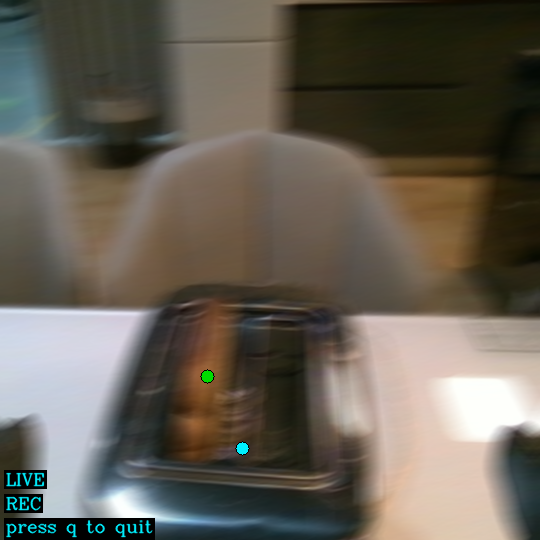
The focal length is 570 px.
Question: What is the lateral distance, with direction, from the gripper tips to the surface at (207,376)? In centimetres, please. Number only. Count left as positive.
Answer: 1.5

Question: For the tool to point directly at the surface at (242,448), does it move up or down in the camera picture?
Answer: down

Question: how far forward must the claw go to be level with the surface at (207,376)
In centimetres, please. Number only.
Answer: 17.5

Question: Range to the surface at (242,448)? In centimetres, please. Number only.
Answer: 30.2

